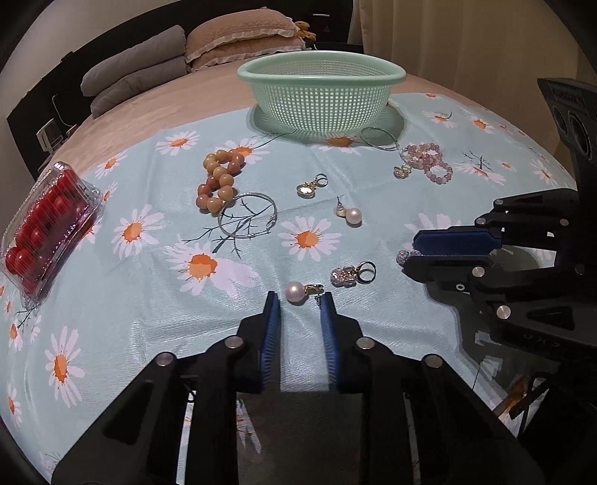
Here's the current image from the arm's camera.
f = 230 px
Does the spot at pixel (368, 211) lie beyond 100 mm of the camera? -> yep
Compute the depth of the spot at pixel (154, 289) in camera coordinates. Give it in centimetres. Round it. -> 12 cm
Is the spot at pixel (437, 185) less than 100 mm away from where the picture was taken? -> nope
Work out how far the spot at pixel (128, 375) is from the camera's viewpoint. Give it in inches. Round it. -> 3 in
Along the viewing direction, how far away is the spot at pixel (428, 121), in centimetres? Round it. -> 26 cm
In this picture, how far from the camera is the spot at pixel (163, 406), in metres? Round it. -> 0.04 m
